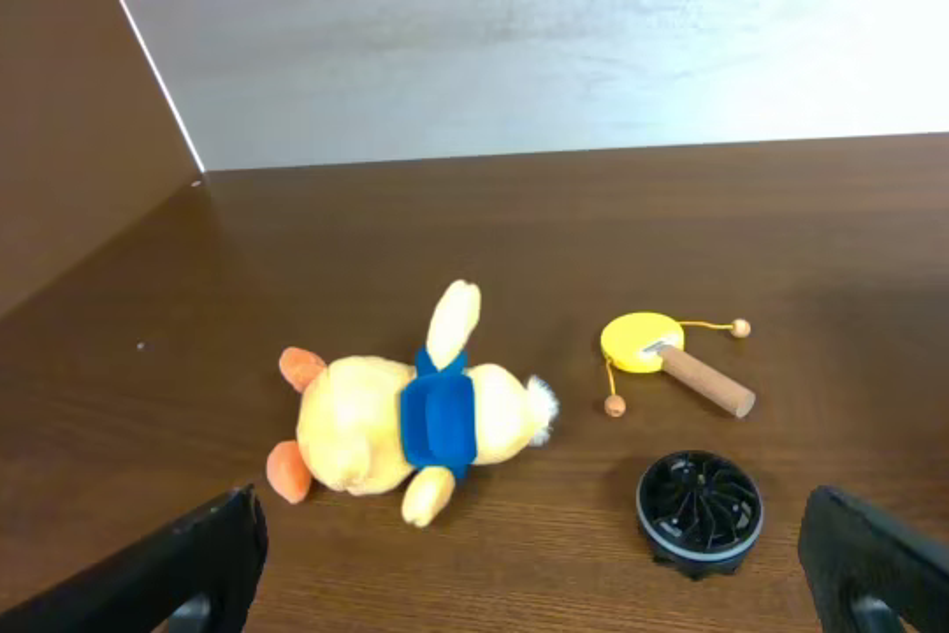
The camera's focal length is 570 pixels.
Exercise: find the lateral displacement from the fingertips to the yellow plush duck located at x=438, y=415.
A. 2 inches left B. 2 inches right
=> A.
How much more forward travel do the fingers need to be level with the yellow disc located at x=642, y=327?
A. 28 inches B. 16 inches C. 6 inches D. 9 inches
=> D.
which way to nudge the arm for the yellow disc located at x=642, y=327, left or right
A. left B. right
=> B.
What's the forward offset of the yellow plush duck located at x=438, y=415 from the fingertips along the tool axis?
A. 3 inches B. 6 inches
=> B.
